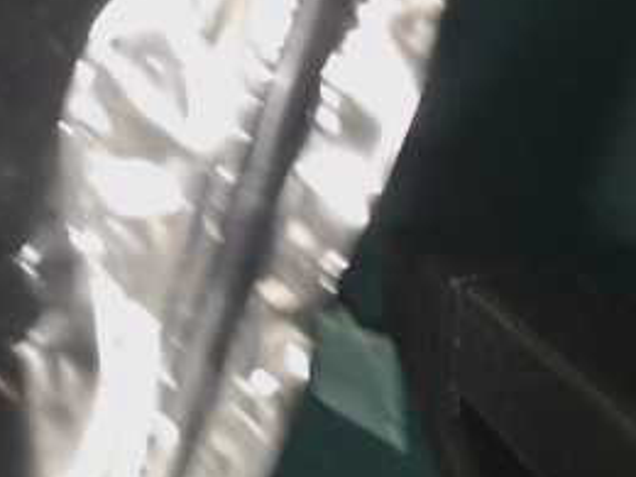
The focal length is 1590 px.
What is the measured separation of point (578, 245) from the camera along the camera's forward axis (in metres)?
0.156

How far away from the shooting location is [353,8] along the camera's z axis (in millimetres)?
163

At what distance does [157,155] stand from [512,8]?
4.7 centimetres

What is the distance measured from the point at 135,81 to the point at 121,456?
0.151ft

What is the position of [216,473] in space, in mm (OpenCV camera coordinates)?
(-12, 27, 186)

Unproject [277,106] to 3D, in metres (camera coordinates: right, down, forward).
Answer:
(-0.004, -0.014, 0.169)

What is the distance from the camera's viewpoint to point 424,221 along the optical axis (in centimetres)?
16.5

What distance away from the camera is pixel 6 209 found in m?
0.194

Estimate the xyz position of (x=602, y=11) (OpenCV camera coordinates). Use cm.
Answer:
(2.6, -2.1, 14.9)

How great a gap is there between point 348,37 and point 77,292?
0.050m

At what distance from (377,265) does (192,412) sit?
3.1cm

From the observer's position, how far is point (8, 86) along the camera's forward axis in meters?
0.189

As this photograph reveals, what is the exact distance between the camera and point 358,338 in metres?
0.175

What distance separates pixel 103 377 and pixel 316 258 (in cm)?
3.5

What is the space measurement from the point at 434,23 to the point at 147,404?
0.059 metres

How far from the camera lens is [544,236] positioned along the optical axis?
15.7 cm

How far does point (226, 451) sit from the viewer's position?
0.184 meters

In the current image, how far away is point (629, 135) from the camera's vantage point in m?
0.150
